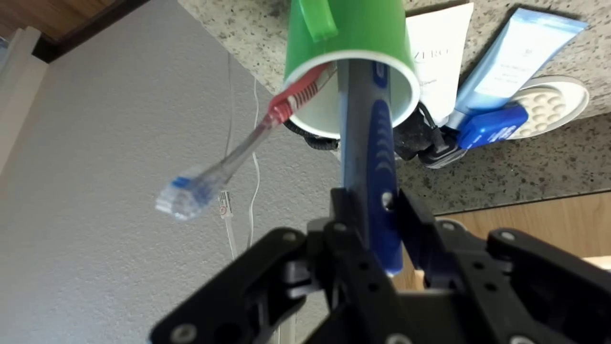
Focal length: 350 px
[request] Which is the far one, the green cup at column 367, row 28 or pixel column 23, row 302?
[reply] pixel column 23, row 302
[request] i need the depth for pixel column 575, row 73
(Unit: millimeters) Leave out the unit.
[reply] 299
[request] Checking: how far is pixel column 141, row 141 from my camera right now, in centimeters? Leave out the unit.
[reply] 80.1
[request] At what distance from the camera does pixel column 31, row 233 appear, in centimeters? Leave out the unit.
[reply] 88.6
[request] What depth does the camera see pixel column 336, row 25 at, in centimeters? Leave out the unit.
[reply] 16.8
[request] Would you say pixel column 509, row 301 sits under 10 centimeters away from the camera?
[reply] yep
